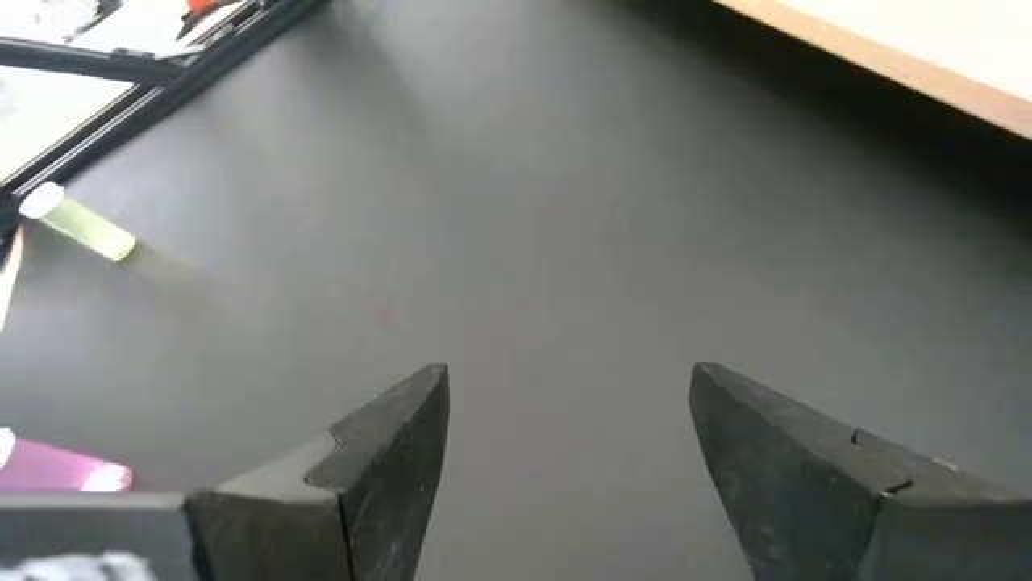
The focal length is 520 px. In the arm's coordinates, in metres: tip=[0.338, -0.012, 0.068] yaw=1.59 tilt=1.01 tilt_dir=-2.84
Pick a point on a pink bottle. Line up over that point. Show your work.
Pink bottle: pixel (41, 467)
Where the gripper would land: (649, 472)
Error right in the picture ≈ -0.257 m
Error up in the picture ≈ 0.017 m
Picture right, in the arm's axes = (cos(yaw), sin(yaw)) = (cos(1.59), sin(1.59)) = (-0.019, 1.000)
Picture up, in the arm's axes = (-sin(yaw), cos(yaw)) = (-1.000, -0.019)
Move = error right · picture right + error up · picture up = -0.257 · (-0.019, 1.000) + 0.017 · (-1.000, -0.019) = (-0.012, -0.257) m
New position = tip + move = (0.338, -0.012) + (-0.012, -0.257) = (0.326, -0.269) m
Distance to move = √((-0.012)² + (-0.257)²) = 0.257 m
Already lined up (within 0.02 m)? 0.257 ≥ 0.02, so no
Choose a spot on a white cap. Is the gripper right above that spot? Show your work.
White cap: pixel (44, 199)
Where the gripper would land: (649, 472)
Error right in the picture ≈ -0.366 m
Error up in the picture ≈ 0.201 m
Picture right, in the arm's axes = (cos(yaw), sin(yaw)) = (cos(1.59), sin(1.59)) = (-0.019, 1.000)
Picture up, in the arm's axes = (-sin(yaw), cos(yaw)) = (-1.000, -0.019)
Move = error right · picture right + error up · picture up = -0.366 · (-0.019, 1.000) + 0.201 · (-1.000, -0.019) = (-0.194, -0.370) m
New position = tip + move = (0.338, -0.012) + (-0.194, -0.370) = (0.144, -0.382) m
Distance to move = √((-0.194)² + (-0.370)²) = 0.418 m
Lined up (within 0.02 m)? 0.418 ≥ 0.02, so no
